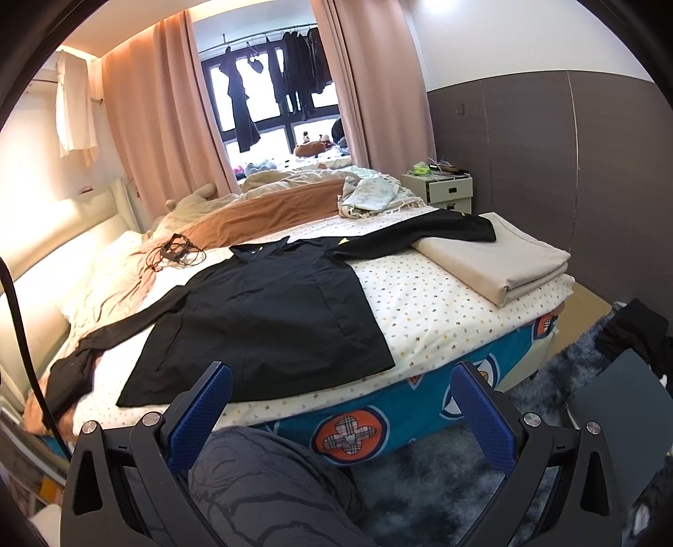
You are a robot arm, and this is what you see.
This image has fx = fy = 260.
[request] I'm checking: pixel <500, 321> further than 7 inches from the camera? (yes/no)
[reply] Yes
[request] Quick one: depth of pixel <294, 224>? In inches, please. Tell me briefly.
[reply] Pixel <294, 224> has a depth from the camera of 45.8 inches.
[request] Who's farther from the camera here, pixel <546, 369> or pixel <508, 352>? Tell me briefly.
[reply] Of pixel <546, 369> and pixel <508, 352>, the one with the larger depth is pixel <546, 369>.
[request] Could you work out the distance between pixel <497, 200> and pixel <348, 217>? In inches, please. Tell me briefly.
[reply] The segment joining pixel <497, 200> and pixel <348, 217> has a length of 48.4 inches.
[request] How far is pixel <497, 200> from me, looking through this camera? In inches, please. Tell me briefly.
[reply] The distance from the camera to pixel <497, 200> is 60.0 inches.
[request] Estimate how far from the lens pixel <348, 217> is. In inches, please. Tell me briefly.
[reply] Looking through the camera, pixel <348, 217> is about 42.0 inches away.
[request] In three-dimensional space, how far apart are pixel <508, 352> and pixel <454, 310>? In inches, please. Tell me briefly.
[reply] The distance of pixel <508, 352> from pixel <454, 310> is about 7.7 inches.
